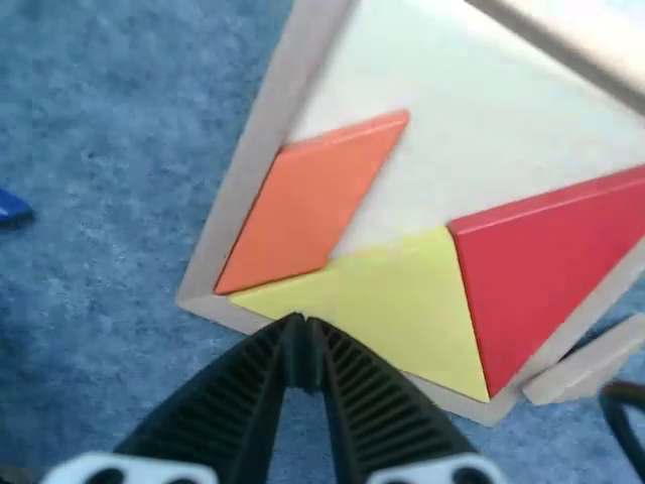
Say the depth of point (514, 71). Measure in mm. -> 112
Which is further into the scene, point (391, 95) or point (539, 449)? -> point (539, 449)
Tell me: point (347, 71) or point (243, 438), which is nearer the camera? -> point (243, 438)
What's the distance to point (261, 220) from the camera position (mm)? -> 125
